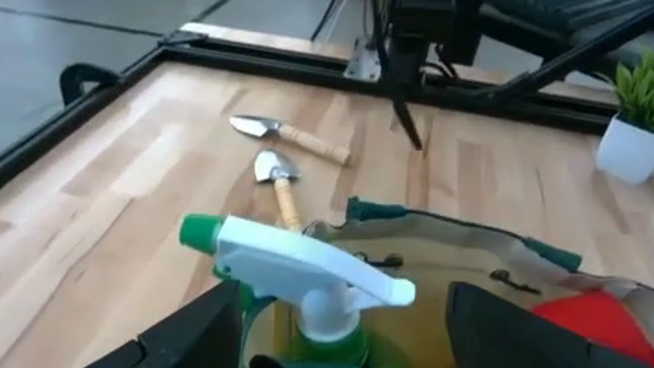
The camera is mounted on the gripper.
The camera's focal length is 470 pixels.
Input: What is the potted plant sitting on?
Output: The potted plant is on the wooden tabletop.
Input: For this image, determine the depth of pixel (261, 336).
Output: about 192 mm
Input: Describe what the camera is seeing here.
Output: A green and white spray bottle sits between dark gripper fingers beside an open tan fabric bag, with two small wooden-handled trowels and a potted plant on a wooden table.
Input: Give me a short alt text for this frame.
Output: Wrist-camera view of a spray bottle, a fabric bag and small garden trowels on a wooden workbench.
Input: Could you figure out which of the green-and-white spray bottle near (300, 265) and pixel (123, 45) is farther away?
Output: pixel (123, 45)
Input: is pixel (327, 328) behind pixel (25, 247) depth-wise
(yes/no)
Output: no
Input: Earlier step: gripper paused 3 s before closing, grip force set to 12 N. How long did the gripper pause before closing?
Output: 3 s
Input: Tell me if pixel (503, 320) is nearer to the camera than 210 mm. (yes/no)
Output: yes
